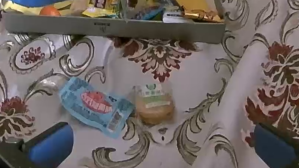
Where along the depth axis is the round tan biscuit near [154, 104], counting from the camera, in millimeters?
332mm.
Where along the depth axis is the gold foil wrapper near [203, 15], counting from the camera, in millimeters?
400mm.
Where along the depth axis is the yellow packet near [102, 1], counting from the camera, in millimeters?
417mm.
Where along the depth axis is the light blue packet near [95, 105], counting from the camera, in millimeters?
333mm.
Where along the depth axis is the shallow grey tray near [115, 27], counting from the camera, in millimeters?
402mm.
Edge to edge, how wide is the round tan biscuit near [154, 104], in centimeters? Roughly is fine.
Just about 5cm.
